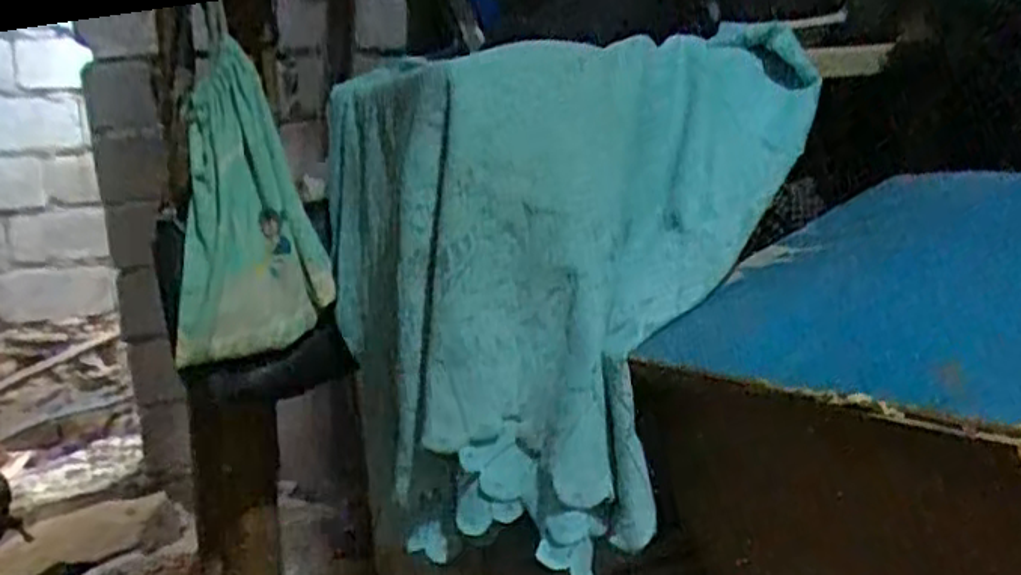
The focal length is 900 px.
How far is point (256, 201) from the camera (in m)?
0.91
